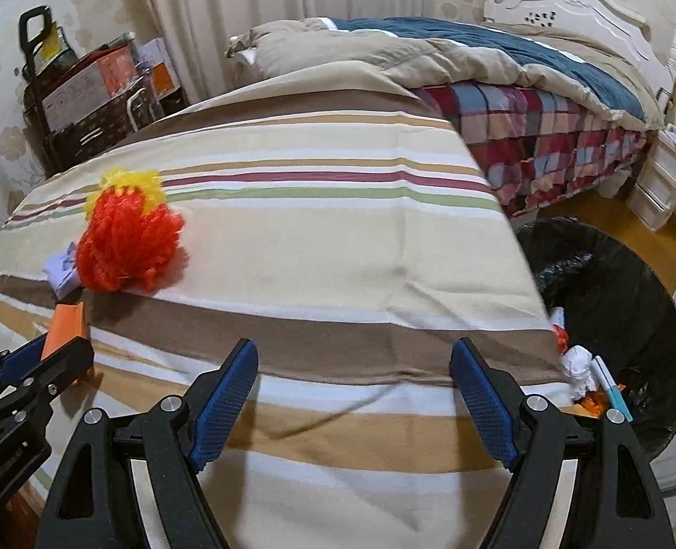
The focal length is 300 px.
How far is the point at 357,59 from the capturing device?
351 millimetres

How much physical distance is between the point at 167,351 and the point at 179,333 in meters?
0.012

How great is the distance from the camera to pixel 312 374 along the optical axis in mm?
122

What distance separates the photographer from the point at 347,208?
18.6 cm

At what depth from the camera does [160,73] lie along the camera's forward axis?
3.776 feet

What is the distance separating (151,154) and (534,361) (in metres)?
0.408

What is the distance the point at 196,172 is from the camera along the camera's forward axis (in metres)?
0.243

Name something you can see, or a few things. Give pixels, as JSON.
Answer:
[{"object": "orange paper", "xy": [65, 326]}, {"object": "black-lined trash bin", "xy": [614, 311]}]

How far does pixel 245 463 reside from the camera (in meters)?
0.099

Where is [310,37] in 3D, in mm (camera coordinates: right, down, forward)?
(-67, -504, 494)

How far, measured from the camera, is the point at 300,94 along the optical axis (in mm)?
299

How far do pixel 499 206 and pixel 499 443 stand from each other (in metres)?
0.165

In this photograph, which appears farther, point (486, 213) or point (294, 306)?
point (486, 213)

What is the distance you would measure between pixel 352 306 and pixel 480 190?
0.129 m

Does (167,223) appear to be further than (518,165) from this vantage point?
No

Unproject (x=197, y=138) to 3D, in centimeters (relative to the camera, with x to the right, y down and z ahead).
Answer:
(-16.4, -15.4, 29.4)

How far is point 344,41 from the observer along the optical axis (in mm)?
405

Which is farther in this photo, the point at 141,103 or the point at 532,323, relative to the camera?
the point at 141,103
